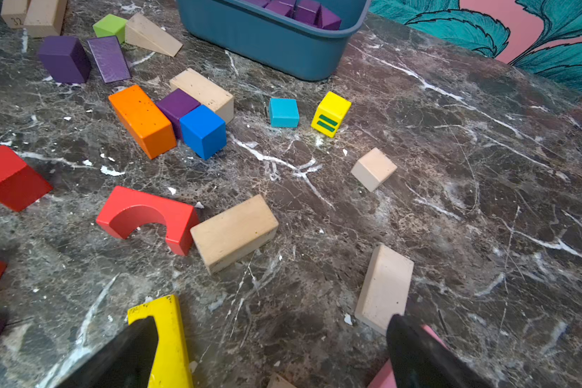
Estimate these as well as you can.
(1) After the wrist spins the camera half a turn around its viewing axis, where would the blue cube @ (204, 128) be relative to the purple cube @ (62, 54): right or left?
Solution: left
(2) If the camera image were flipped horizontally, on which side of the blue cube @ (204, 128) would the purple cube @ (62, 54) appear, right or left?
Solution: right
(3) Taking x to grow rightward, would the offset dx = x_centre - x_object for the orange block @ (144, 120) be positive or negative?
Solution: positive
